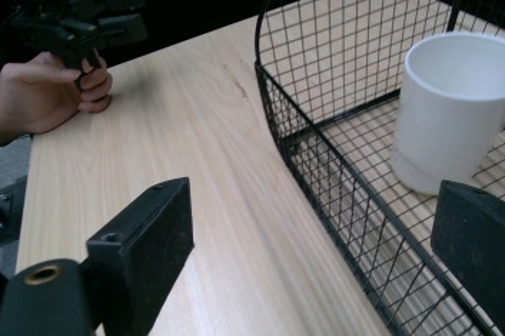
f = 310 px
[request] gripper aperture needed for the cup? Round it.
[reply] 0.07 metres.
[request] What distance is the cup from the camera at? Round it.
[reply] 0.18 metres.
